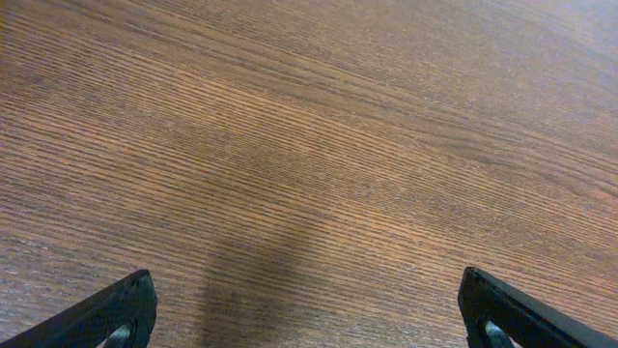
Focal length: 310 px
**Question:** Point 379,247 vs point 596,237, which is nearer the lens? Reply in plain English.
**Answer:** Between point 379,247 and point 596,237, the one more in the foreground is point 379,247.

**Question:** How far away does point 342,292 sit from the point where this was shot, in millimetres? Reply in plain English.
**Answer:** Point 342,292 appears at a camera distance of 136 mm.

**Question:** depth of point 491,295
Answer in millimetres. Reply in plain English.
**Answer:** The distance from the camera to point 491,295 comes out to 79 mm.

